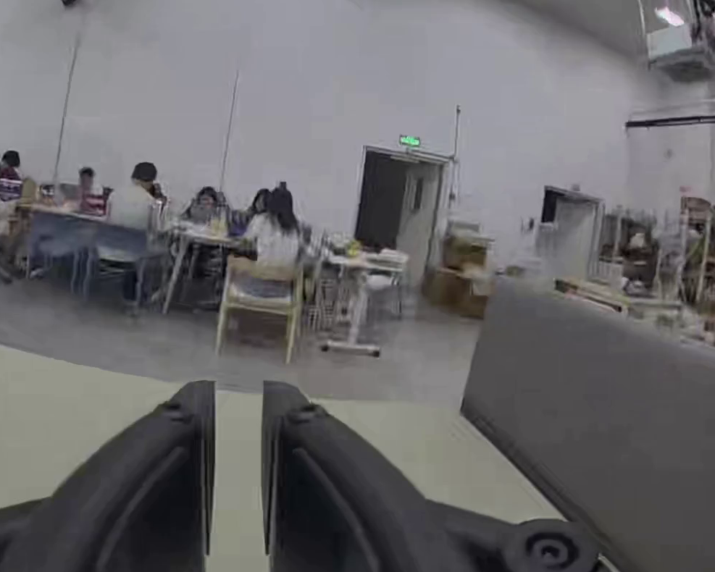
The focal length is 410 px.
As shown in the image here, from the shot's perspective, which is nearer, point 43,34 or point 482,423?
point 482,423

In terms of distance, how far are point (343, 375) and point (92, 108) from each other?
16.662ft

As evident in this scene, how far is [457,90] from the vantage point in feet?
20.612

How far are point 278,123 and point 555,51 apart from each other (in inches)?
225.55

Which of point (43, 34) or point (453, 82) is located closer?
point (43, 34)

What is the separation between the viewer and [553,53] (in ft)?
22.121

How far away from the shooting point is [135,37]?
4556 mm

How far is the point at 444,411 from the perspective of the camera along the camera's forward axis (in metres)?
1.506

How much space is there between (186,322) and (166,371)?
1009 mm

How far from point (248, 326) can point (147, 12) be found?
488.1 centimetres

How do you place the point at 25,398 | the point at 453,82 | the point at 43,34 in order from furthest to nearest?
the point at 453,82 → the point at 43,34 → the point at 25,398

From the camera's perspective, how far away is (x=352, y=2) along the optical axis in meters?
5.438

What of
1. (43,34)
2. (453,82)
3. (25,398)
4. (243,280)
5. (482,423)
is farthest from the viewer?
(453,82)

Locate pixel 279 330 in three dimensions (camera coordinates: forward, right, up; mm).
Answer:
(3656, -685, -406)

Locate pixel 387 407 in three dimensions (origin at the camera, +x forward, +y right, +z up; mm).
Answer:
(1473, 120, -435)

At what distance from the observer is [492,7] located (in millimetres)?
6166

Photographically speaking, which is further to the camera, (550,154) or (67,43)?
(550,154)

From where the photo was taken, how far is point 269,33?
517.6 centimetres

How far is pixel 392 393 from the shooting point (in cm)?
284.4

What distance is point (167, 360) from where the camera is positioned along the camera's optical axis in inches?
98.07

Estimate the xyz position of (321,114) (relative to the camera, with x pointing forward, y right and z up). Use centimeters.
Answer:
(569.0, -45.9, 251.1)

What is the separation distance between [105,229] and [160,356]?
1053 millimetres

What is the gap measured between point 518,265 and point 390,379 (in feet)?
16.887
